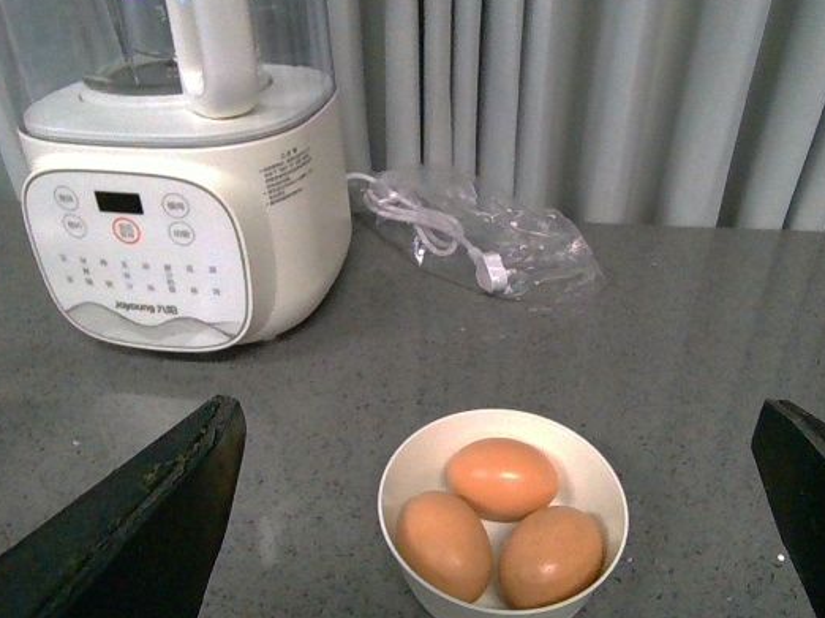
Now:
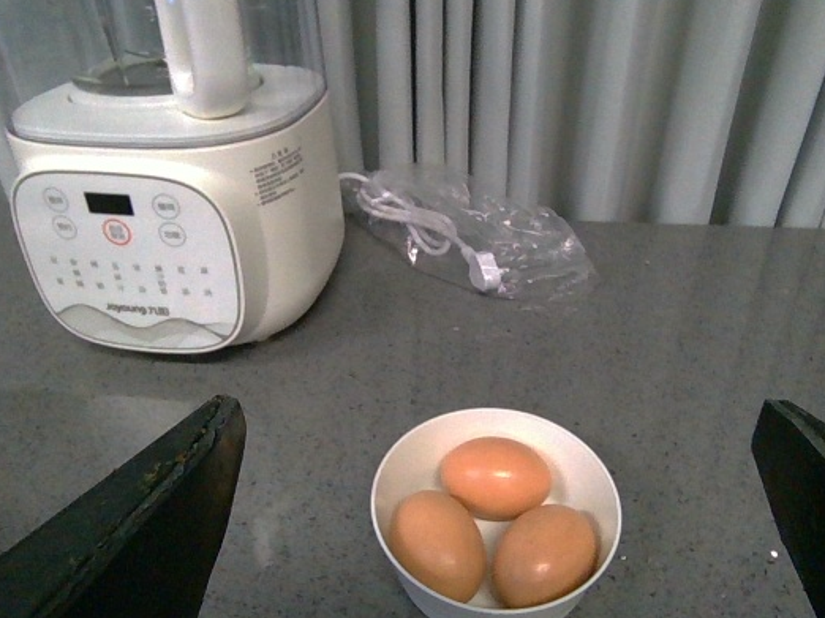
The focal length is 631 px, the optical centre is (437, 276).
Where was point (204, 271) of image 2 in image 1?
[213, 269]
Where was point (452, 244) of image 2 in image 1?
[459, 245]
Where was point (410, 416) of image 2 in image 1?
[416, 416]
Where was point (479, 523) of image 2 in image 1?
[486, 524]
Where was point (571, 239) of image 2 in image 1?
[578, 241]
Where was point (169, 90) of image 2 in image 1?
[179, 90]
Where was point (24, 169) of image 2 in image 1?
[35, 168]
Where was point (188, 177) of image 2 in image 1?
[198, 177]
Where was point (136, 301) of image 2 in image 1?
[145, 299]
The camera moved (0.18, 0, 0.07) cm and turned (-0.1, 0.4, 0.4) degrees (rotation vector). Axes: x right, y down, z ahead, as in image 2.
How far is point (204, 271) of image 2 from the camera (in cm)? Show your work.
In image 1: (213, 269)
Lens distortion: small
Corrected for the turn = (213, 269) rotated by (0.1, -0.4, -0.4) degrees = (208, 269)
Disparity in x = 208 - 204 = 4 px, too small to triangulate
Depth by eye: about 40.0 cm
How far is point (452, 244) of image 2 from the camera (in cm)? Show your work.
In image 1: (459, 245)
Lens distortion: small
Corrected for the turn = (459, 245) rotated by (0.1, -0.4, -0.4) degrees = (454, 244)
Disparity in x = 454 - 452 = 2 px, too small to triangulate
Depth by eye: about 59.0 cm
